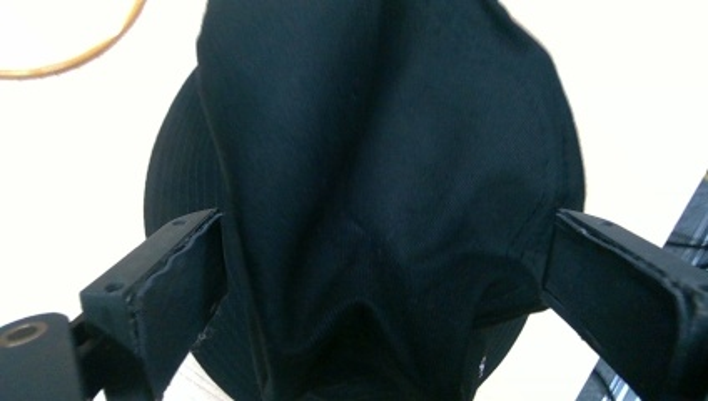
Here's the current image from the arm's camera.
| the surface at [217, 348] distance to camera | 21.3 cm |
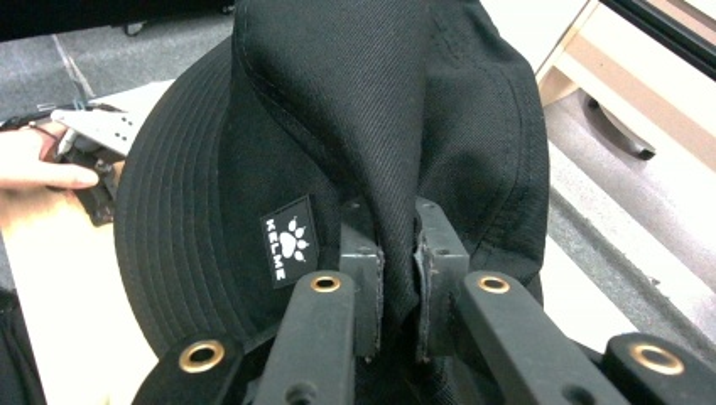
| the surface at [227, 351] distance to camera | 6.0 cm |
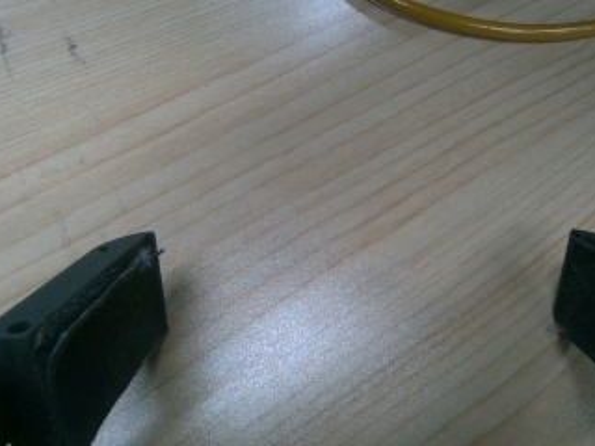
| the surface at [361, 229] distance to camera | 12.3 cm |
